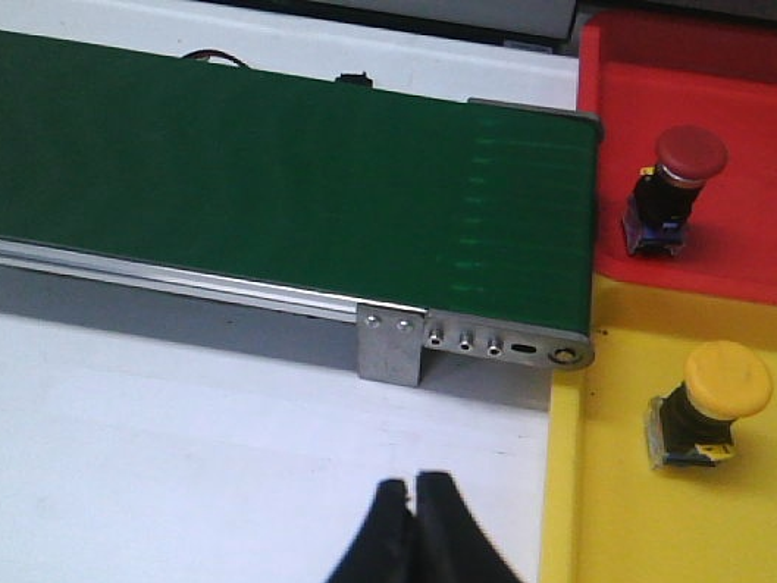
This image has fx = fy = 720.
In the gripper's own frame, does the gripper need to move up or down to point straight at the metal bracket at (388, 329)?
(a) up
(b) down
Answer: (b)
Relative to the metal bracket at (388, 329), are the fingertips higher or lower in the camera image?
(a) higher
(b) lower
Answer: (b)
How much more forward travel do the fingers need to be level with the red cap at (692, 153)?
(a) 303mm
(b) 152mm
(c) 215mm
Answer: (a)
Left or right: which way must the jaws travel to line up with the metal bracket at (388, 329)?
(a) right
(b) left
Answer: (b)
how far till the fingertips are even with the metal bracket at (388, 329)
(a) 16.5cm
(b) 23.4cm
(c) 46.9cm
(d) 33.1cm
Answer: (b)
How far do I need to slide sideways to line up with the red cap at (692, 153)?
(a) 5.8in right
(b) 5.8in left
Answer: (a)
